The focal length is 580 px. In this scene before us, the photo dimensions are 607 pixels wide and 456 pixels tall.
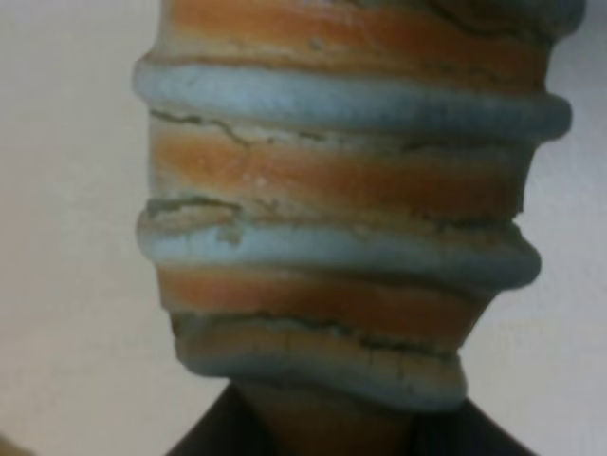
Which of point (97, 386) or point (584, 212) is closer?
point (584, 212)

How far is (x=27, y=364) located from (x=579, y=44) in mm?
307

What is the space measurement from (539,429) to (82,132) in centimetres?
25.9

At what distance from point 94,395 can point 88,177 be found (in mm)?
111

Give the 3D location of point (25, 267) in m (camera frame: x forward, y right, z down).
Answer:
(0.298, -0.142, 0.022)

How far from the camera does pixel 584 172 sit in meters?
0.259

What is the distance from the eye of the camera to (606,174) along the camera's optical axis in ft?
0.846

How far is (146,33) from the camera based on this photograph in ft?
0.923

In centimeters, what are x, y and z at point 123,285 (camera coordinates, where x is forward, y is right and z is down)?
(29.1, -9.0, 3.0)

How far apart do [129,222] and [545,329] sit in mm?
204

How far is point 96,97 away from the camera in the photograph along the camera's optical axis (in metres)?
0.287

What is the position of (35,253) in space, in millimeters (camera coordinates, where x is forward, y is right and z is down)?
(297, -136, 14)

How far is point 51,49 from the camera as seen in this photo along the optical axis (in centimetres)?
29.0

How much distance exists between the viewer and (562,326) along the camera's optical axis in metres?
0.262

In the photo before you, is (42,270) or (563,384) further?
(42,270)

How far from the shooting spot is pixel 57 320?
0.974 feet

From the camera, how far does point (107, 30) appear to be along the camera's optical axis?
284mm

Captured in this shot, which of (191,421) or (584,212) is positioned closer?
(584,212)

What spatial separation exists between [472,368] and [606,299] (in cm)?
6.6

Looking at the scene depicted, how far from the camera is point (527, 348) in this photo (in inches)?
10.41
